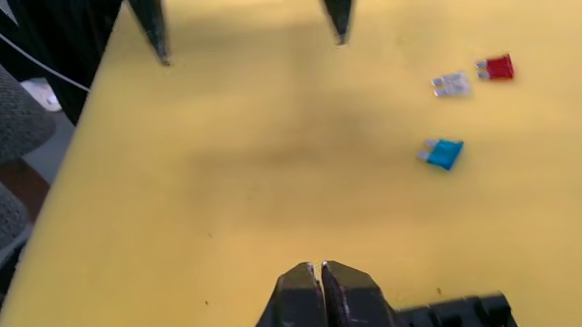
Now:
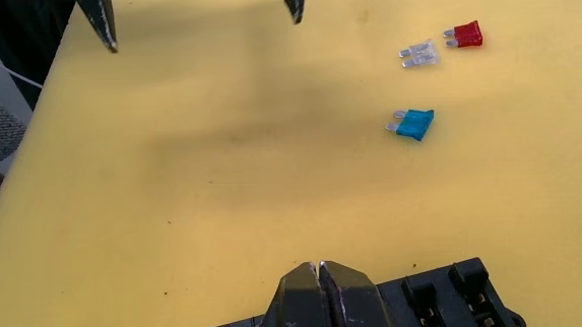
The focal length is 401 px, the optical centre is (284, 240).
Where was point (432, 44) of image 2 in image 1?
[464, 74]
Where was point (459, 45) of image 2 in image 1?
[490, 77]
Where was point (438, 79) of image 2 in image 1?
[469, 111]
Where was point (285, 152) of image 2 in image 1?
[321, 175]
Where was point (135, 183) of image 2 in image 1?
[178, 195]
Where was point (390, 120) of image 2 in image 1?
[421, 148]
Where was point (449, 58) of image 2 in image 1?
[480, 90]
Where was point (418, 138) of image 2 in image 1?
[448, 168]
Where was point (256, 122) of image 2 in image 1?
[293, 143]
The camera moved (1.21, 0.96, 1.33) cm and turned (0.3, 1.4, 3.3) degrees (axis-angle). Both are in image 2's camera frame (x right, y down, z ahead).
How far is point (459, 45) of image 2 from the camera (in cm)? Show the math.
Match in image 1: (490, 77)
Lens distortion: small
Corrected for the turn = (490, 77) rotated by (-0.3, -1.4, -3.3) degrees = (468, 70)
Parallax in y = 70 - 45 = 25 px
Pixels from centre = 70 - 240 = -170 px
Depth = (focal length * move down - pixels from centre * move ahead) / parallax = (401 * 0.96 - (-170) * 1.33) / 25 = (384.96 - (-226.1)) / 25 = 611.06 / 25 = 24.4 cm
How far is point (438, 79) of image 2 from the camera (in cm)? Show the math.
Match in image 1: (469, 111)
Lens distortion: small
Corrected for the turn = (469, 111) rotated by (-0.3, -1.4, -3.3) degrees = (449, 105)
Parallax in y = 105 - 79 = 26 px
Pixels from centre = 105 - 240 = -135 px
Depth = (focal length * move down - pixels from centre * move ahead) / parallax = (401 * 0.96 - (-135) * 1.33) / 26 = (384.96 - (-179.55)) / 26 = 564.51 / 26 = 21.7 cm
